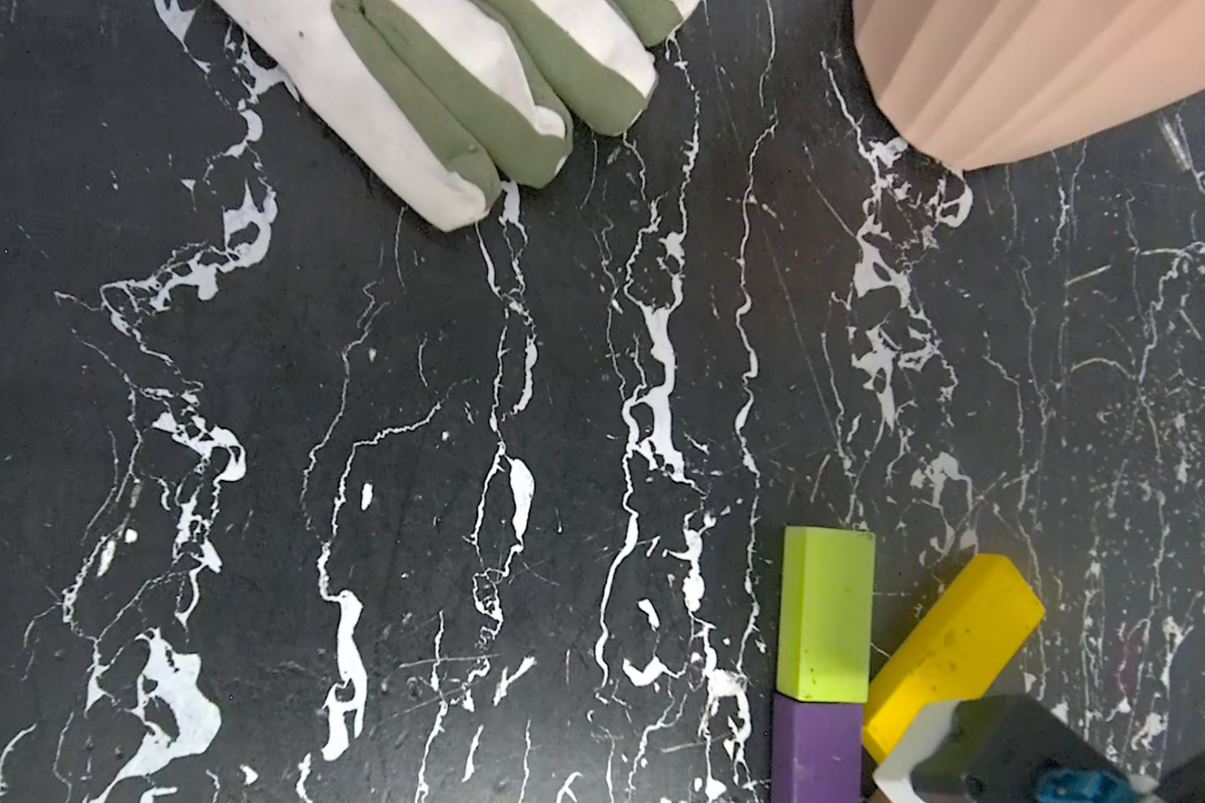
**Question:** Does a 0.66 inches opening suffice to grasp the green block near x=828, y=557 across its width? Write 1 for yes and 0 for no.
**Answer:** 0

